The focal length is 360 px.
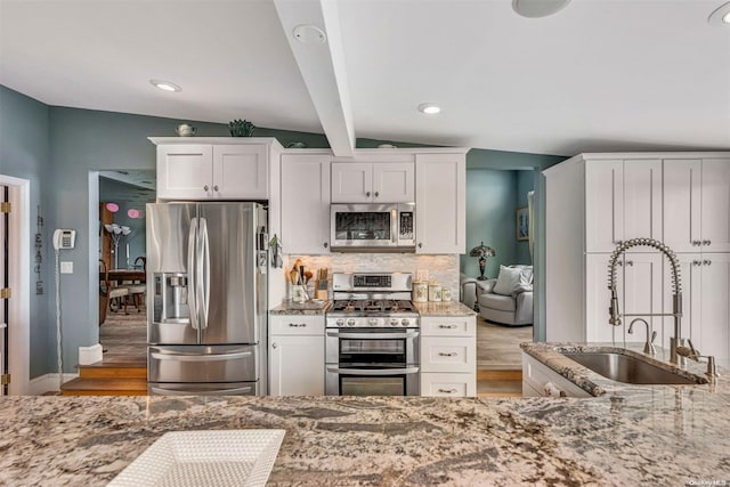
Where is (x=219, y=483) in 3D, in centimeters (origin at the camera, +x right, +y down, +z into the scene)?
(-33, 54, 82)

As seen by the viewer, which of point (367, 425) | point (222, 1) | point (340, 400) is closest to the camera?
point (367, 425)

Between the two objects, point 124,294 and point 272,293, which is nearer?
point 272,293

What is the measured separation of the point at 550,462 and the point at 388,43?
1.85 meters

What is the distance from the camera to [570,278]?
3314 millimetres

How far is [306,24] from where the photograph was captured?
132 cm

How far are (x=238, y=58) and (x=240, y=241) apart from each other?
4.08 ft

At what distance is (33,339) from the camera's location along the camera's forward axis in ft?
11.4

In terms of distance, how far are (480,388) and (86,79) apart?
4.34 metres

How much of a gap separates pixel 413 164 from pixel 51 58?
9.23 feet

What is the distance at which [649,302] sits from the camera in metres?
3.04

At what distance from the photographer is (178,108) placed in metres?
3.33

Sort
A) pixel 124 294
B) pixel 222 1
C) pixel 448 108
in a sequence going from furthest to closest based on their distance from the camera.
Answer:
pixel 124 294, pixel 448 108, pixel 222 1

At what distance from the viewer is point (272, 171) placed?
310 cm

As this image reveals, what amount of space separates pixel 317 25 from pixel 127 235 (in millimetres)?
9372

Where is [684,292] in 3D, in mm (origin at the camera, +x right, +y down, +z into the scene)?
(2641, 405, 3012)

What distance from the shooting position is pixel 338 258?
142 inches

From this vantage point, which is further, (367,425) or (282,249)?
(282,249)

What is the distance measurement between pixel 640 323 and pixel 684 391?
92.4 inches

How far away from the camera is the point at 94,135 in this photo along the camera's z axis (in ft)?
11.9

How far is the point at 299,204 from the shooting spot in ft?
10.9

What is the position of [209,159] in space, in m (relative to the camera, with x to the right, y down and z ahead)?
(-1.30, -0.71, 3.05)

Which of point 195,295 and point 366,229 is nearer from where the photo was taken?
point 195,295
